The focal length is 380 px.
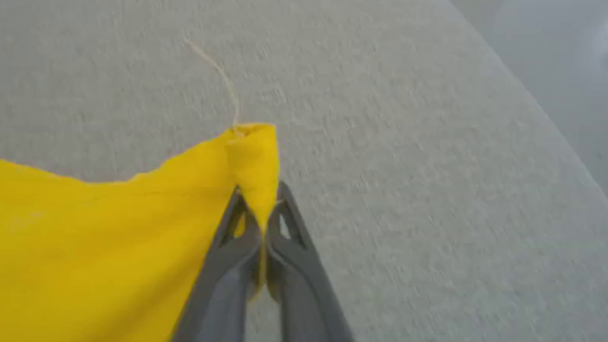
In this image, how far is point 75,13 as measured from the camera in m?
0.253

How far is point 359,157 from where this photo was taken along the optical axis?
20.8cm

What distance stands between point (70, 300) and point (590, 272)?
222 mm

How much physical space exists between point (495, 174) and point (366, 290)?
97mm

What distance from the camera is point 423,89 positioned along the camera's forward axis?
241 millimetres

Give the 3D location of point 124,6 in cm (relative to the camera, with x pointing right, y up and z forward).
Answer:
(-13.2, 12.2, 25.9)

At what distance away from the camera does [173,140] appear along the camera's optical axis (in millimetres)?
197

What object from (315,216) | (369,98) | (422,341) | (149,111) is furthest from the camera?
(369,98)

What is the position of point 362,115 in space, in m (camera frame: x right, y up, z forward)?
(0.033, 0.032, 0.224)

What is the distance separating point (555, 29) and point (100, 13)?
915 mm

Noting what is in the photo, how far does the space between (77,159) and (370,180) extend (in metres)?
0.153

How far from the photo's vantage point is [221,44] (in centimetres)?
24.3

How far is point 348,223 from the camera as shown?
0.186 metres

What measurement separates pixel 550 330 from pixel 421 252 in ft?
0.188

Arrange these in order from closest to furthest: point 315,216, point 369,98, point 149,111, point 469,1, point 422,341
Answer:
point 422,341
point 315,216
point 149,111
point 369,98
point 469,1

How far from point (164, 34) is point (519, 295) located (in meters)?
0.246

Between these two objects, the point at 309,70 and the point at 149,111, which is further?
the point at 309,70

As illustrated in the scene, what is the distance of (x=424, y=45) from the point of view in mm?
262

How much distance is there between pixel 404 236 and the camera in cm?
18.6

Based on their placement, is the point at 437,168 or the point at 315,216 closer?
the point at 315,216

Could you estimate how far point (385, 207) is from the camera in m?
0.193

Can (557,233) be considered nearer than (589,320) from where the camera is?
No

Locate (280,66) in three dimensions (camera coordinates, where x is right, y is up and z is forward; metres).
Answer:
(-0.015, 0.067, 0.238)
